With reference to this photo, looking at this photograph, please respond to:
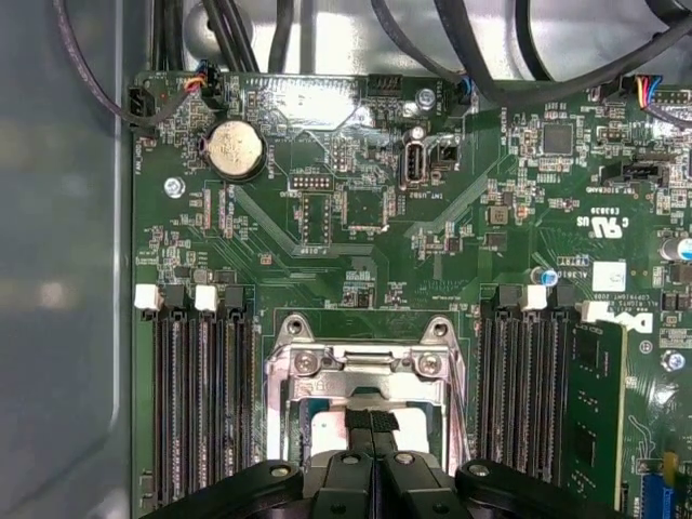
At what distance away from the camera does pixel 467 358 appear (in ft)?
0.547

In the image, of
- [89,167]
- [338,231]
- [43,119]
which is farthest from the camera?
[338,231]

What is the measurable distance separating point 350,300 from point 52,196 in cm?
10.2

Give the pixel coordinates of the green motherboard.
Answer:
(357, 216)

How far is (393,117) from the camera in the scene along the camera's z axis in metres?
0.164

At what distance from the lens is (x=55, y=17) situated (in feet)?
0.396

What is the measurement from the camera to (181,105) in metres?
0.162

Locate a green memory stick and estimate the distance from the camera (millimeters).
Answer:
[598,410], 145 millimeters

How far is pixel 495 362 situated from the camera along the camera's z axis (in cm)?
16.4

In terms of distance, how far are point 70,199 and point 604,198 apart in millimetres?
189

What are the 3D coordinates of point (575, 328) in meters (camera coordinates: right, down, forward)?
(0.086, 0.023, 0.158)

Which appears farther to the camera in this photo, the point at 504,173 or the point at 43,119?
the point at 504,173

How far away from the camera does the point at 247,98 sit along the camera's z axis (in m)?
0.163

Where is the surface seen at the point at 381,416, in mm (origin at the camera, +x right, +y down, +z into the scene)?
(13, 52, 148)

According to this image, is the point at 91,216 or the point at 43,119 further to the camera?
the point at 91,216

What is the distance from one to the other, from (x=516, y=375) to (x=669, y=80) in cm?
14.0

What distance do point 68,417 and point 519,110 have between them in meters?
0.190

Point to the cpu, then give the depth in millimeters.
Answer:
(425, 435), 159 millimeters

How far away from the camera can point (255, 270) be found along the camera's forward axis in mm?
165

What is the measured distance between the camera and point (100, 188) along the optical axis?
0.146m
